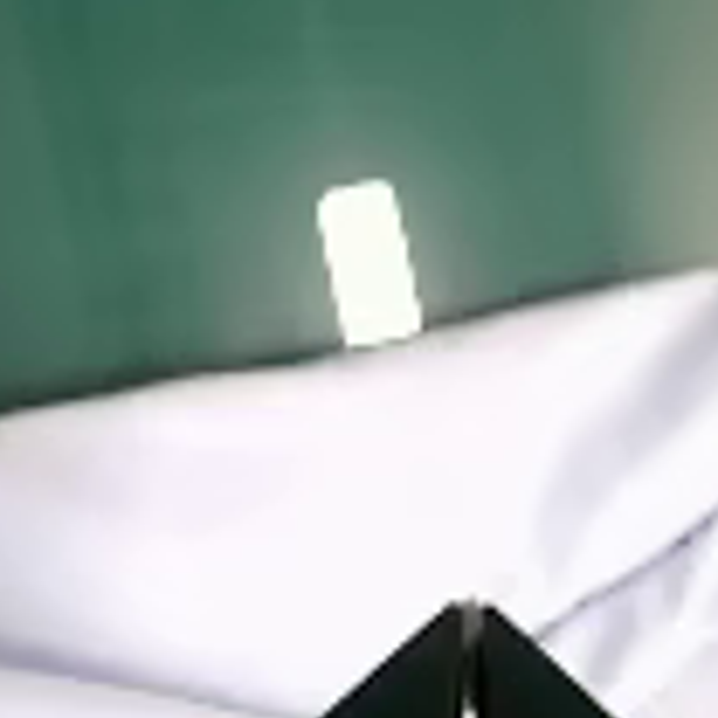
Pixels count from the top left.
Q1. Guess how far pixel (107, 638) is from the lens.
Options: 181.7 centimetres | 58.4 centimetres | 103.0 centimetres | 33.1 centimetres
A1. 33.1 centimetres

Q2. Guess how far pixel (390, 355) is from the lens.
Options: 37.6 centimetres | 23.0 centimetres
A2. 37.6 centimetres

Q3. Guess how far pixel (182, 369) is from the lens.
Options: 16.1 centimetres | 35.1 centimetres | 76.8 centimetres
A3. 35.1 centimetres

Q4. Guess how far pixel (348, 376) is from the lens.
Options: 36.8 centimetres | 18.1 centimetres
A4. 36.8 centimetres

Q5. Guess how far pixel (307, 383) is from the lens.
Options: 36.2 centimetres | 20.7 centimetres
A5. 36.2 centimetres

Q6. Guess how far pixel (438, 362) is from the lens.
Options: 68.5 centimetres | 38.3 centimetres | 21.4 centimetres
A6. 38.3 centimetres

